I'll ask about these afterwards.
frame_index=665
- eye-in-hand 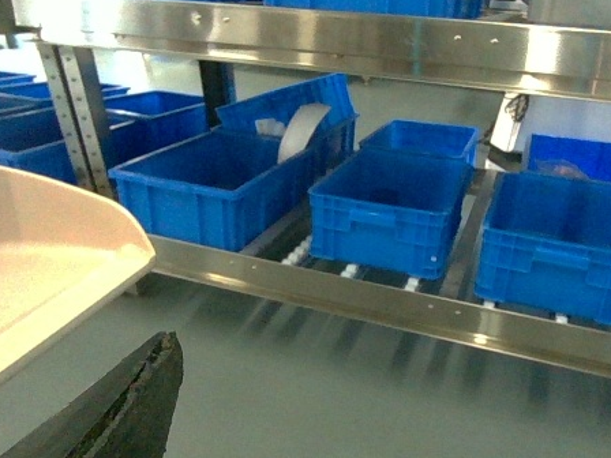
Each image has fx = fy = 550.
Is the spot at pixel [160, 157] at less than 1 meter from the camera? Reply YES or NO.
NO.
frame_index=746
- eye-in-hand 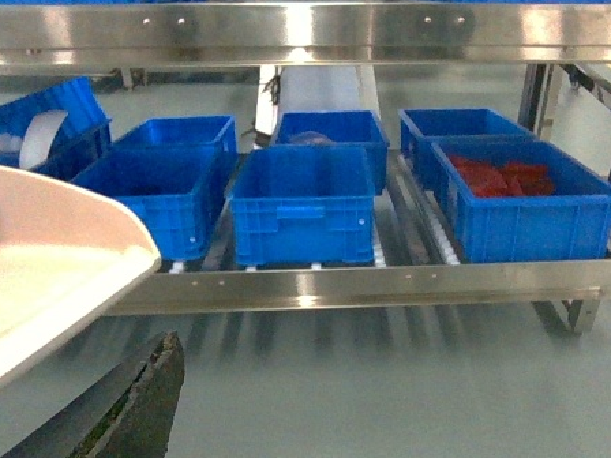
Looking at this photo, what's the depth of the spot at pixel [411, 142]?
1.80 meters.
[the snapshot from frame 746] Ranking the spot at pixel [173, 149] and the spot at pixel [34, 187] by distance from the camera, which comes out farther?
The spot at pixel [173, 149].
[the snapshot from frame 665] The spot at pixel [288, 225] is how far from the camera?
1.41 meters.
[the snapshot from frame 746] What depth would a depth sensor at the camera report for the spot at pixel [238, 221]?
1.21 meters.
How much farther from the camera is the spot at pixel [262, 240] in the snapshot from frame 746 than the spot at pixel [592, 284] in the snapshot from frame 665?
0.21 meters.
